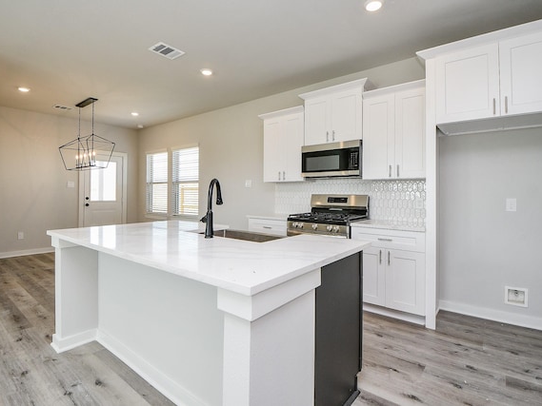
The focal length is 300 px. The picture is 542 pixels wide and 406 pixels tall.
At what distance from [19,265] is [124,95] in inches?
123

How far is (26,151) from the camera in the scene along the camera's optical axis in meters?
5.29

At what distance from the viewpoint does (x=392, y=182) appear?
330 centimetres

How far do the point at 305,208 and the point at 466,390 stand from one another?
8.39 feet

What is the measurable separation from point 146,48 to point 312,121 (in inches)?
76.4

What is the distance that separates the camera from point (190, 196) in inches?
226

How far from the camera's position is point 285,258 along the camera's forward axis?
1.26 meters

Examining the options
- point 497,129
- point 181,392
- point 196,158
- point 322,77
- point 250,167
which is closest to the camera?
point 181,392

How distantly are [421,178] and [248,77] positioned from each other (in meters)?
2.33

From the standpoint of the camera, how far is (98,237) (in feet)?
5.90

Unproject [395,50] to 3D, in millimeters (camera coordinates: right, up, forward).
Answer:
(1256, 1540, 3054)

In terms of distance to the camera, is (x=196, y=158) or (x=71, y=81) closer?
(x=71, y=81)

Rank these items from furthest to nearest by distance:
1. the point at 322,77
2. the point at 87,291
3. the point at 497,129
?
the point at 322,77 → the point at 497,129 → the point at 87,291

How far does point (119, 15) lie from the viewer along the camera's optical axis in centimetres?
245

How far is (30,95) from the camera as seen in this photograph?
14.4 feet

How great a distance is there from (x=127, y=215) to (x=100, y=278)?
4.84 meters

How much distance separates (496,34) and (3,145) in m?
6.91

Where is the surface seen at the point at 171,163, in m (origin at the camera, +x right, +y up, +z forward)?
(-2.03, 0.82, 6.05)

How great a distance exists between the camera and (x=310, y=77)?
3.74 metres

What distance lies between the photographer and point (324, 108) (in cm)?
347

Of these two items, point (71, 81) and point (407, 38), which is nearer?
point (407, 38)

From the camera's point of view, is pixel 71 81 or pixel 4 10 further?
pixel 71 81

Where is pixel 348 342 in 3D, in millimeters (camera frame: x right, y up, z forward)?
(415, -757, 1628)
